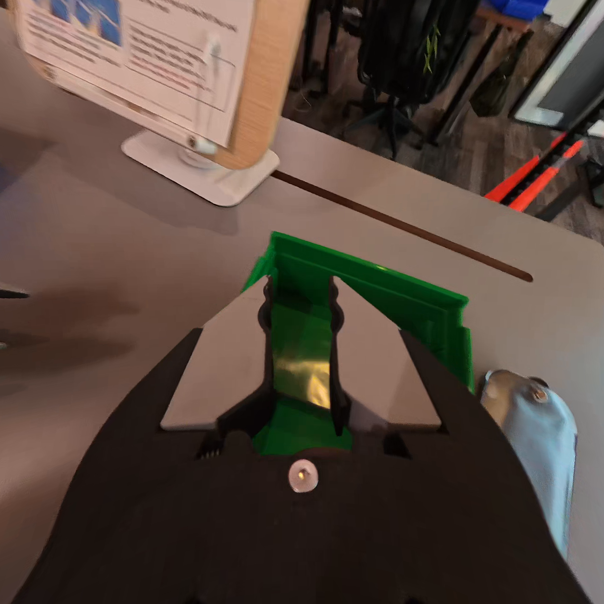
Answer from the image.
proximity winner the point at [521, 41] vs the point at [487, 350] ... The point at [487, 350]
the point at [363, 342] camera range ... 89 mm
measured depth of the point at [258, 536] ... 42 mm
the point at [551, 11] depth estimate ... 3764 mm
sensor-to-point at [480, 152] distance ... 2036 mm
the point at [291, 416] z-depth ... 275 mm
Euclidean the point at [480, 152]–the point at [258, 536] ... 2757 mm
